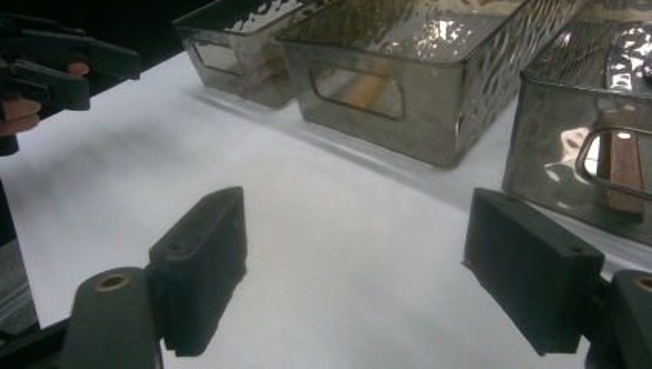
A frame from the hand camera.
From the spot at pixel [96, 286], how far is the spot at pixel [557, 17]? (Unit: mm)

348

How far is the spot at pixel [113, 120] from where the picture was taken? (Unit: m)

0.394

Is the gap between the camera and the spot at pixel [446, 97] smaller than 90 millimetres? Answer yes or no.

No

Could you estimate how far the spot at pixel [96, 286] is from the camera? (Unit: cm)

6.0

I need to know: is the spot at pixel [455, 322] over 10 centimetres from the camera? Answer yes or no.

Yes

